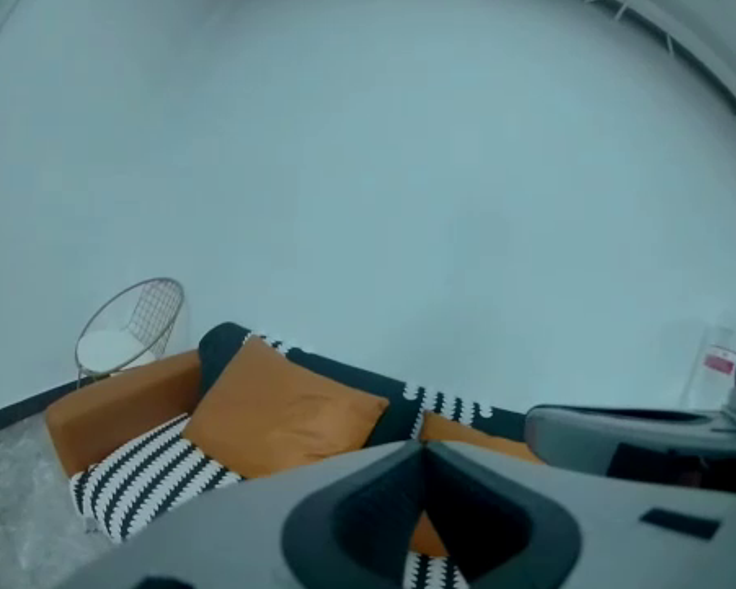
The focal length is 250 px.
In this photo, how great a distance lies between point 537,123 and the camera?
2.158ft

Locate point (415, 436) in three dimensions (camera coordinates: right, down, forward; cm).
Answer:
(13.5, 44.9, 69.2)

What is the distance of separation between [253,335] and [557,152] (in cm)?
124.0

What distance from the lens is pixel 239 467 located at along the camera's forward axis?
20.90 inches

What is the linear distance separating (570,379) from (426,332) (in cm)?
56.0

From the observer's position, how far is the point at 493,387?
71.8 centimetres

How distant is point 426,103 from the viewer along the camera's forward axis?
746 mm

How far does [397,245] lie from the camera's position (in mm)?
780

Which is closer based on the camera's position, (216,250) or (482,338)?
(482,338)

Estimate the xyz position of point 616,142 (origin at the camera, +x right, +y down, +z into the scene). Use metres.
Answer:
(0.895, -0.635, 0.582)

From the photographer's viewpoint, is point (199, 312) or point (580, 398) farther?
point (199, 312)

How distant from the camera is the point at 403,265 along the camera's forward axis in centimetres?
77.7

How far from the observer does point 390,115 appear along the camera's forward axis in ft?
2.540

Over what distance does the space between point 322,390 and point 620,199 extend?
1.195m

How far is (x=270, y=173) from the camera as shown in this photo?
876 millimetres

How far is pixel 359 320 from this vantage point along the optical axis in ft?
2.673

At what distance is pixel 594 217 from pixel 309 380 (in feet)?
3.499

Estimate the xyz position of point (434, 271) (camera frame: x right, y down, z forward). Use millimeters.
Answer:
(207, -75, 754)

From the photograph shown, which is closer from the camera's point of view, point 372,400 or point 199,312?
point 372,400

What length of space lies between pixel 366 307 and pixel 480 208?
48.9 centimetres

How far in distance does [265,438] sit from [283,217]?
0.690m
